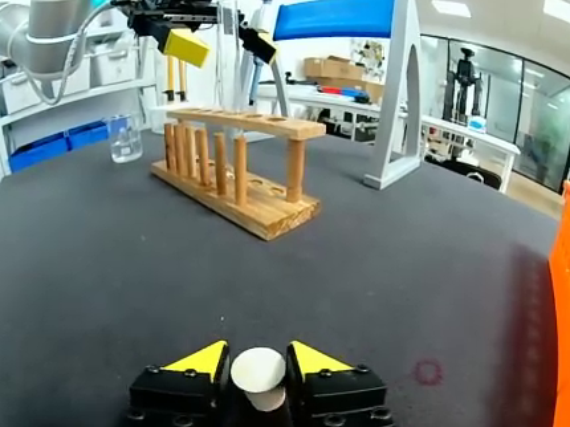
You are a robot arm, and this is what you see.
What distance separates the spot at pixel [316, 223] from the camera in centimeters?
about 24.7 cm
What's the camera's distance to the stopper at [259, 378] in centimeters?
about 8.7 cm
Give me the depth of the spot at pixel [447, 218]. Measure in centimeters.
about 27.0 cm
